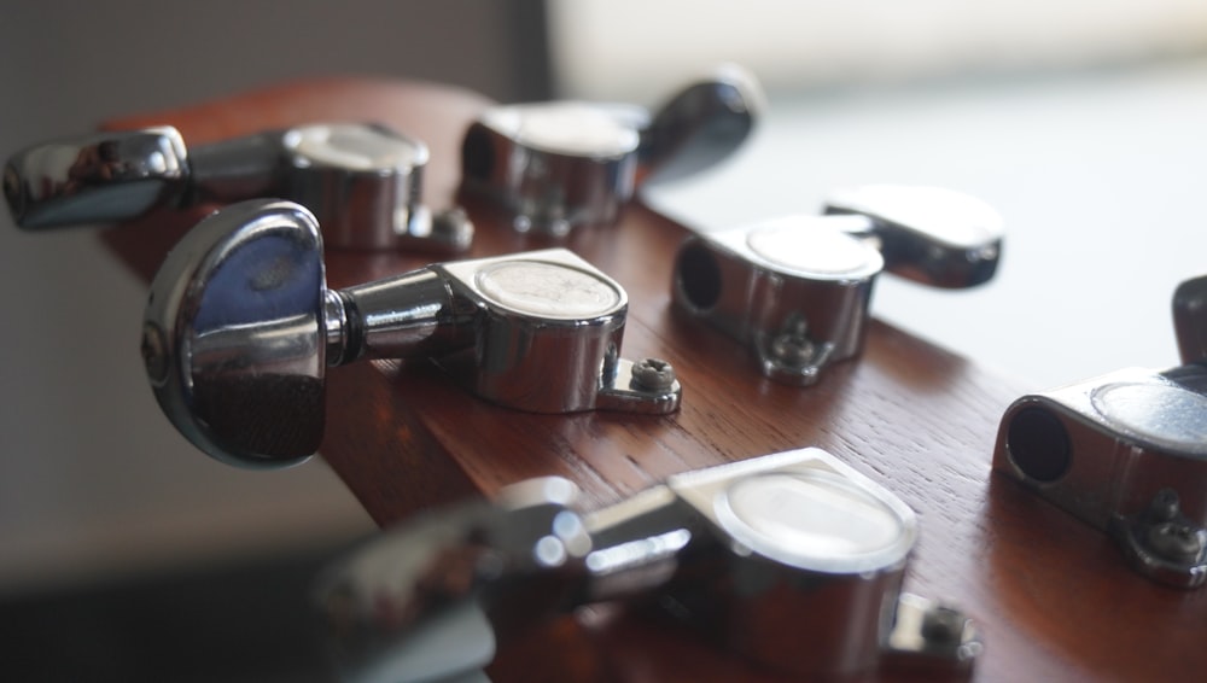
Give your best guess for how wide the chrome hardware at (302, 327) is. Answer in millimeters. Leave out the unit.
18
So how far is the chrome hardware at (302, 327) from the hole in tuner post at (1039, 445), in millimeters? Leave out the unit.
60
Along whichever side is longest, how long is the chrome hardware at (302, 327), in millimeters? Leave out the unit.
43
